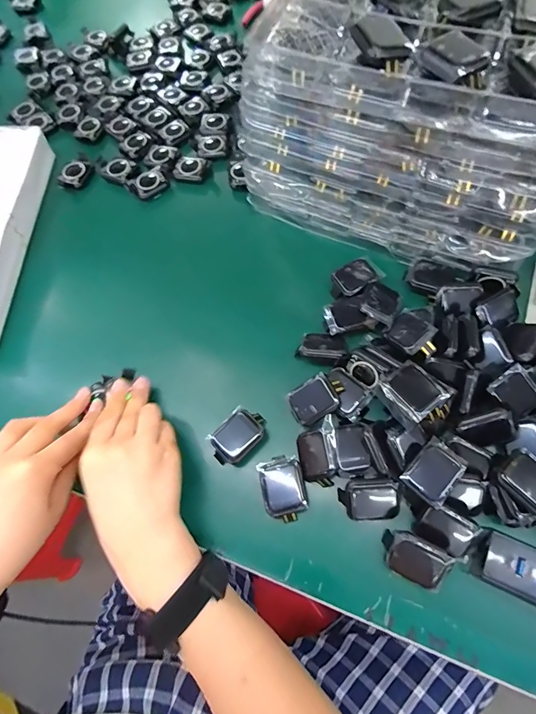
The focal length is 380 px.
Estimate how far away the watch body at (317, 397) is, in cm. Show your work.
Opposite edges: (292, 414), (334, 388)
Real span ≈ 4.4 cm
Span in the image = √((334 − 292)² + (414 − 388)²) = 49 px
Distance = focal length × real span / span in the image = 380 × 4.4 / 49 = 34.1 cm
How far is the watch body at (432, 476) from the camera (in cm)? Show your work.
Opposite edges: (452, 451), (417, 494)
Real span ≈ 4.5 cm
Span in the image = √((452 − 417)² + (494 − 451)²) = 55 px
Distance = focal length × real span / span in the image = 380 × 4.5 / 55 = 31.1 cm
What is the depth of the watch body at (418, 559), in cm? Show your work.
Opposite edges: (382, 535), (447, 572)
Real span ≈ 5.8 cm
Span in the image = √((447 − 382)² + (572 − 535)²) = 75 px
Distance = focal length × real span / span in the image = 380 × 5.8 / 75 = 29.4 cm
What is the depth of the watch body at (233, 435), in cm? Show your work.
Opposite edges: (215, 458), (259, 414)
Real span ≈ 5.7 cm
Span in the image = √((259 − 215)² + (458 − 414)²) = 62 px
Distance = focal length × real span / span in the image = 380 × 5.7 / 62 = 34.9 cm
